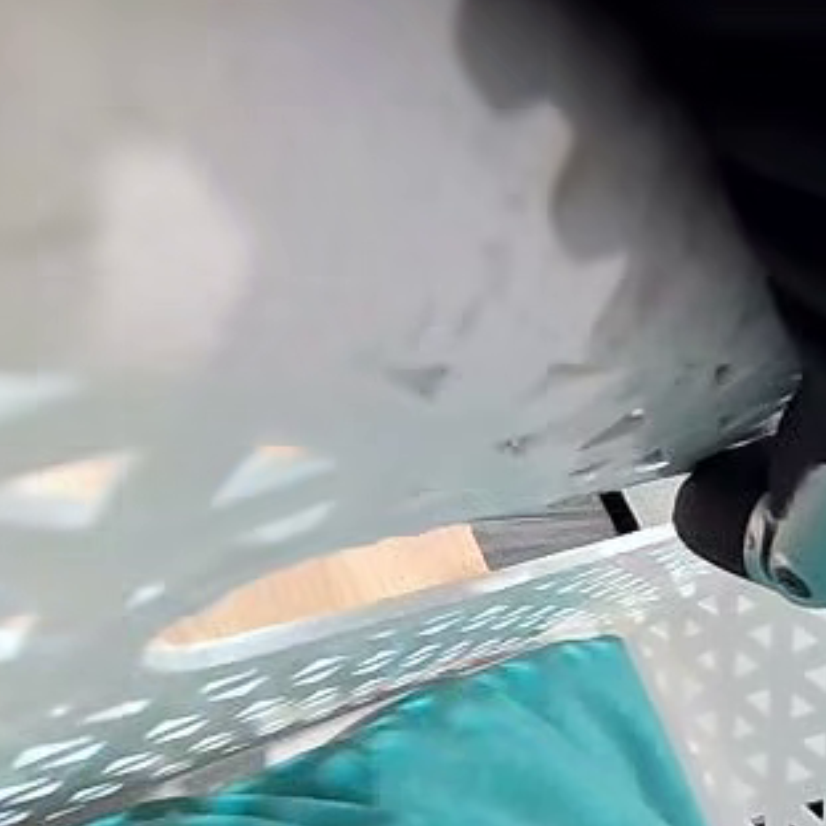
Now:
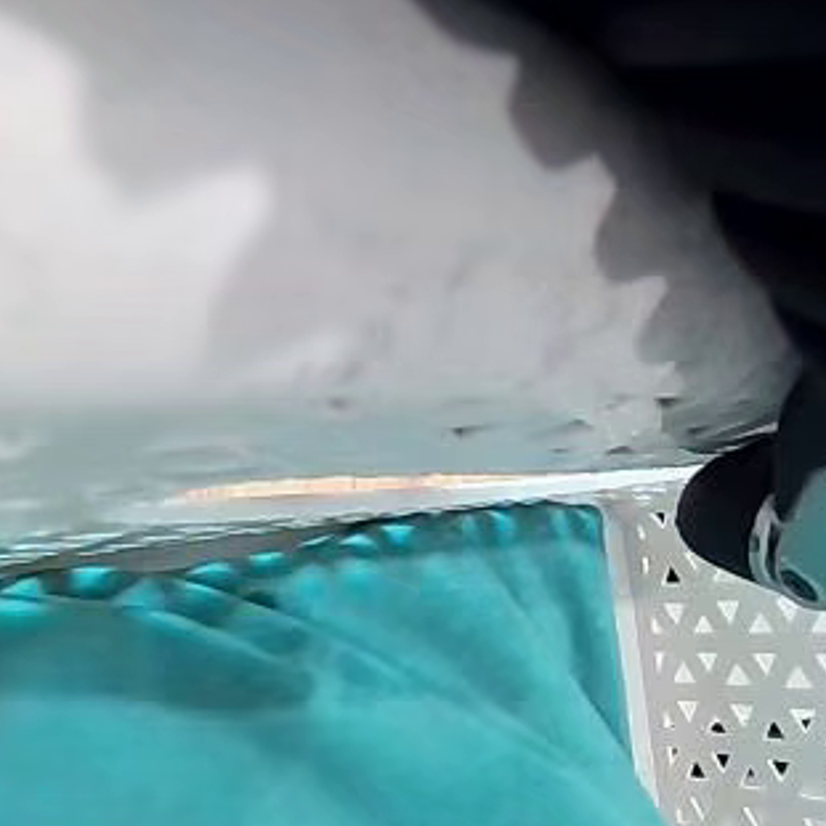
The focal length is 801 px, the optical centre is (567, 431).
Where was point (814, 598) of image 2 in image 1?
on the gripper
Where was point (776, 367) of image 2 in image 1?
on the gripper
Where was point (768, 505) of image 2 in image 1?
on the gripper
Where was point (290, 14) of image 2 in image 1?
out of view
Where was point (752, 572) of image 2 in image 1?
on the gripper
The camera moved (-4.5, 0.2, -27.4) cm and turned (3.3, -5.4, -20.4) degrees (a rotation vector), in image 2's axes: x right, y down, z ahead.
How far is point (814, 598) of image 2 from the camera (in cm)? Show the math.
Same point in image 1: it moves with the camera, so can't triangulate
Depth: about 9.9 cm
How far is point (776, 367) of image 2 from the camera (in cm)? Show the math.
Same point in image 1: it moves with the camera, so can't triangulate
Depth: about 7.8 cm
